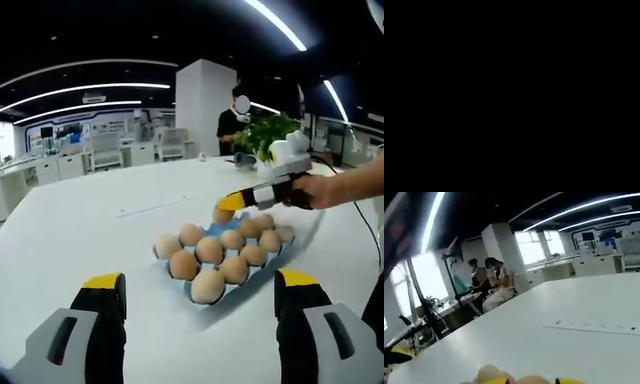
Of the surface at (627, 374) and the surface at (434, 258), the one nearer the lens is the surface at (627, 374).
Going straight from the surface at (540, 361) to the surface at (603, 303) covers 0.28 m.
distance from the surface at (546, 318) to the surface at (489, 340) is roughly 0.19 m
